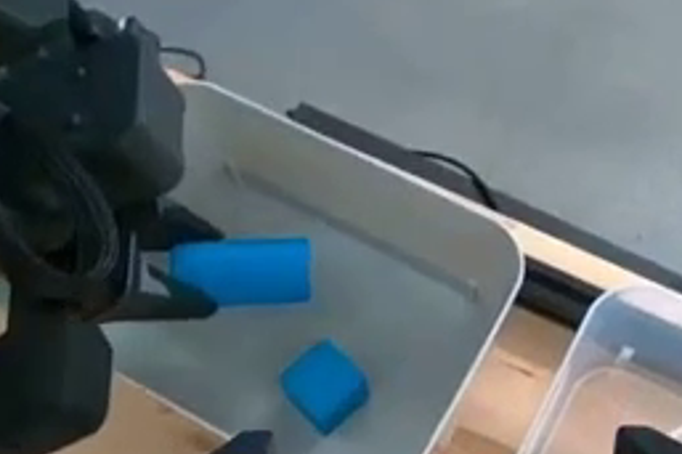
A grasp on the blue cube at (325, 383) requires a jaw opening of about 37 millimetres.
